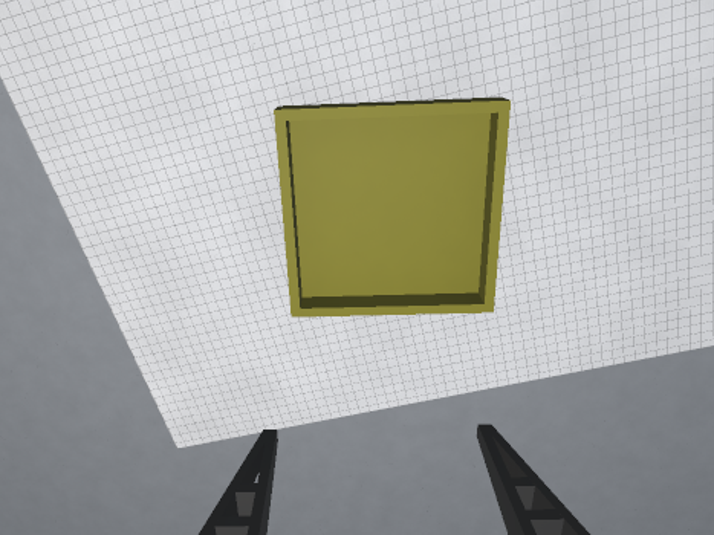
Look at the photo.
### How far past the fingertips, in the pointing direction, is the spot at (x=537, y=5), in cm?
24.2 centimetres

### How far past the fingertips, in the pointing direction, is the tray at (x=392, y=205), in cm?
24.1 centimetres

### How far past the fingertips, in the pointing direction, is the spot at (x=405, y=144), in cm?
24.1 centimetres

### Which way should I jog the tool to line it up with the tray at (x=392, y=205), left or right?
Right

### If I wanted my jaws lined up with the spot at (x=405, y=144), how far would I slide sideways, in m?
0.038 metres to the right

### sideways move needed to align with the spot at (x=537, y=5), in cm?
11.9 centimetres to the right

